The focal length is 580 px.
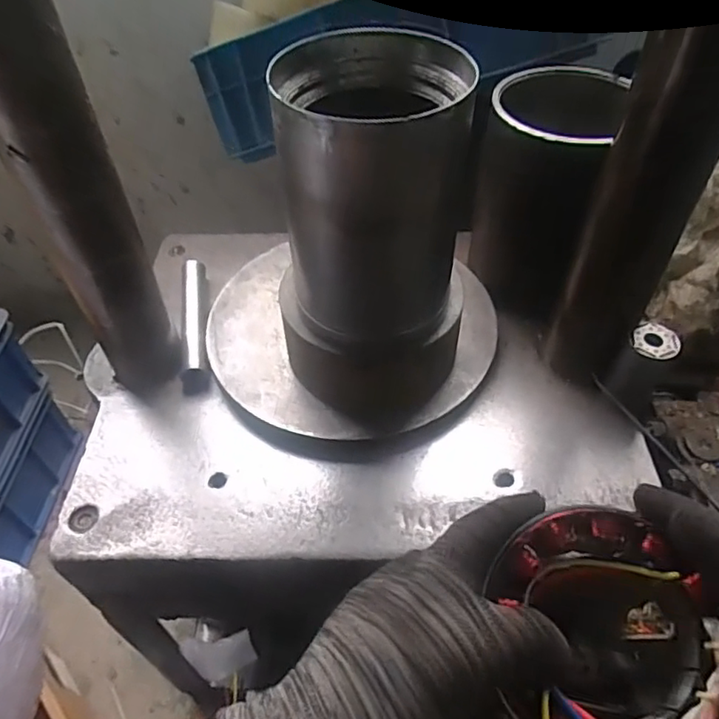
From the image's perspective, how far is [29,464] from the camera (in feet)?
2.818

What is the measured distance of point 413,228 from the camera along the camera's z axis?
0.360m

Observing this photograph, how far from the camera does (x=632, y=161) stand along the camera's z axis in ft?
1.233

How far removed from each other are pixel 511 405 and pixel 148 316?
1.061ft

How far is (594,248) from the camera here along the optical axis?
0.432 meters

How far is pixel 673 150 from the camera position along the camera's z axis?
0.362m

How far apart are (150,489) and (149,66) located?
2.441 ft

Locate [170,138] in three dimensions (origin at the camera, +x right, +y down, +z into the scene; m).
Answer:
(-0.321, -0.375, 0.988)

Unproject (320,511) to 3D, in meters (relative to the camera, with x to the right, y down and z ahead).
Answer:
(-0.029, 0.115, 0.441)

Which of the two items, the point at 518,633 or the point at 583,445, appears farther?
the point at 583,445

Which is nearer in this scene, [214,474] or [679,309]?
[214,474]

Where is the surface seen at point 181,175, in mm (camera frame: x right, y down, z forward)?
(-316, -326, 1033)

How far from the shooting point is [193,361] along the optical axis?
51.5cm

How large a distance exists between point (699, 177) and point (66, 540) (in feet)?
1.656

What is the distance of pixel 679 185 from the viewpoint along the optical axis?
1.239 feet

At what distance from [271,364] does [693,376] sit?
457 mm

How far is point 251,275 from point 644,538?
1.392 feet

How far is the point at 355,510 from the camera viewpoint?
441mm

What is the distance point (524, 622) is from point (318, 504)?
0.712 feet

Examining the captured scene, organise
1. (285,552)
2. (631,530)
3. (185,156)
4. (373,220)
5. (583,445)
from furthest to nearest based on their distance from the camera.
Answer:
(185,156), (583,445), (285,552), (373,220), (631,530)

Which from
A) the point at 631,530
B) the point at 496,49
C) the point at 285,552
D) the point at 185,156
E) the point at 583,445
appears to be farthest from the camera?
the point at 185,156

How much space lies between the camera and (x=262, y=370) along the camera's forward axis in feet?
1.658

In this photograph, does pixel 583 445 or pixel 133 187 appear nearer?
pixel 583 445
